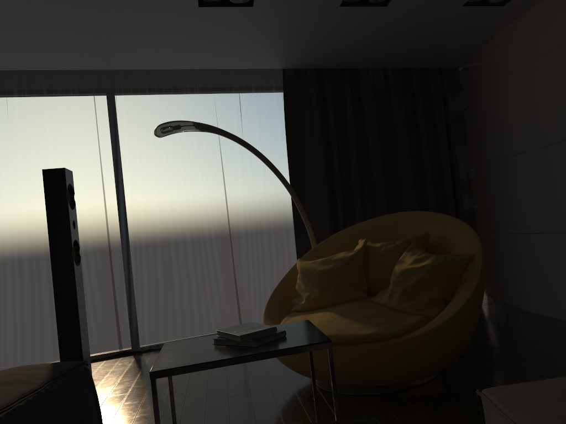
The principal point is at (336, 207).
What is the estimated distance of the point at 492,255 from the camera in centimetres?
502

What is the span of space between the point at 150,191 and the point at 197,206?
445 millimetres

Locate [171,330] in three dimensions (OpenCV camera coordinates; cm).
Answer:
(-155, 117, 458)

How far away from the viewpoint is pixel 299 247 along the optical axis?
467 cm

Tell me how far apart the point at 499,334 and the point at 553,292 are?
0.68 metres

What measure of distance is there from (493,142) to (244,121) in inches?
97.9

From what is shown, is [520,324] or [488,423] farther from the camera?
[520,324]

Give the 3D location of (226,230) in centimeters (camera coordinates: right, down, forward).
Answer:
(-109, 23, 483)

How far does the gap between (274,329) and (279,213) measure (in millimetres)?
3226

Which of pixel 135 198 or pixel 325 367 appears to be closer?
pixel 325 367

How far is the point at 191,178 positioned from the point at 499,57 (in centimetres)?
309

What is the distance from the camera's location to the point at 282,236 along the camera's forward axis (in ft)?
16.4

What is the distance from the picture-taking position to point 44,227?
4.34 metres

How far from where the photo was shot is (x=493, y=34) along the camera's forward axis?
4.36m

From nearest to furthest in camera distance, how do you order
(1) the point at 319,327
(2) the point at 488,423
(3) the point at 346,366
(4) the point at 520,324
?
(2) the point at 488,423
(3) the point at 346,366
(1) the point at 319,327
(4) the point at 520,324

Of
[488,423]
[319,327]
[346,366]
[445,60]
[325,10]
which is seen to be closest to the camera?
[488,423]

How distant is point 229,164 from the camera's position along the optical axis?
4.88m

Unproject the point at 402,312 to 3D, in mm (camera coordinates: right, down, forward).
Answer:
(377, 600, 2774)

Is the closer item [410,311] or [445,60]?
[410,311]

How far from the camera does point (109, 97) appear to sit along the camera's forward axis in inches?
180

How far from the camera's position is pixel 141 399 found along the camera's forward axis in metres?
3.10

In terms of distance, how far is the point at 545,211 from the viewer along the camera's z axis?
13.0ft

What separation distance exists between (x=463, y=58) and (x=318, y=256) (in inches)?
106
